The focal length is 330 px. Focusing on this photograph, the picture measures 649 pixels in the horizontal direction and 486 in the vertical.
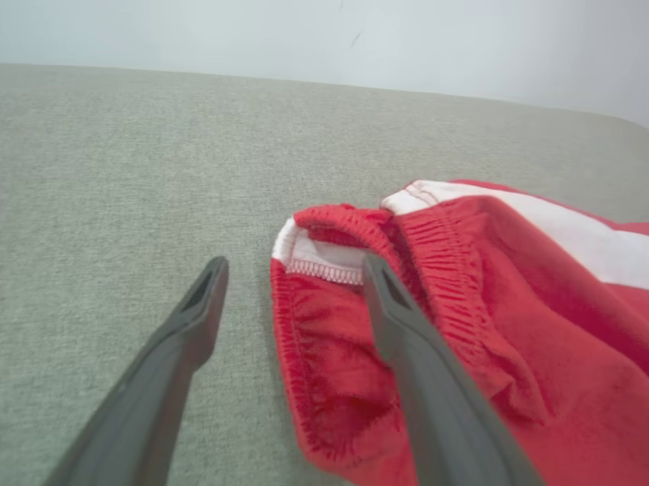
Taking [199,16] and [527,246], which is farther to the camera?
[199,16]

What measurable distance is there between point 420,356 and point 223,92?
0.266m

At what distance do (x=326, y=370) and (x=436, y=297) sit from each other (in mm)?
50

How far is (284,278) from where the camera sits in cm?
13.8

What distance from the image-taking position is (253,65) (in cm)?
45.4

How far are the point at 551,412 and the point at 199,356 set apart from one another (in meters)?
0.131

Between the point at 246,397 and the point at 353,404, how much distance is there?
4.1 cm

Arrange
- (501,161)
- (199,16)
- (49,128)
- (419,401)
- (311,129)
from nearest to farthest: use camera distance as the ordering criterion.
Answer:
(419,401) → (49,128) → (311,129) → (501,161) → (199,16)

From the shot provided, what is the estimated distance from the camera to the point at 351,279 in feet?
0.478

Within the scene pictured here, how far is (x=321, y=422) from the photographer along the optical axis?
0.387 feet

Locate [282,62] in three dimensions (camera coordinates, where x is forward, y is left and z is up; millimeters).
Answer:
(463, 58, 252)

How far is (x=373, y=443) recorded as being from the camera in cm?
11.2

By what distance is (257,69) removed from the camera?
45.9 centimetres

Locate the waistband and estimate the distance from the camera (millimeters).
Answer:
[437,254], 133 millimeters

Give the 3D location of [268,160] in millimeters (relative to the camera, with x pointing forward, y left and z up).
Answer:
(214, 37, 54)

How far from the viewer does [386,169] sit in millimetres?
243

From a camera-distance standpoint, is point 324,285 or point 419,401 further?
point 324,285

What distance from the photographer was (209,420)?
114mm
